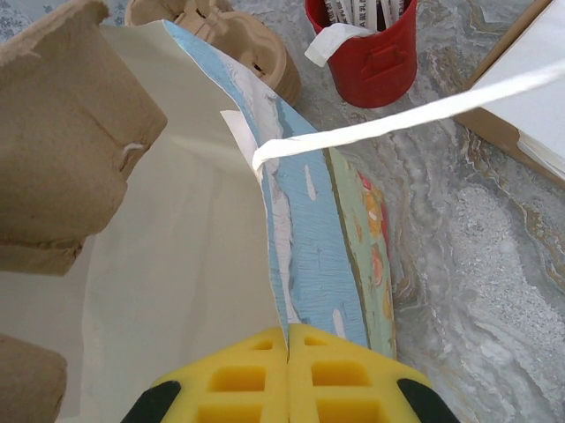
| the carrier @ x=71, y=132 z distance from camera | 101mm |
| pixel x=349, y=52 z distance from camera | 293mm |
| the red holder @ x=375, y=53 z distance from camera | 289mm |
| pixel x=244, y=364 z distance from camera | 71mm |
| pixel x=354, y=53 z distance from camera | 292mm |
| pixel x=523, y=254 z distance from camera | 303mm |
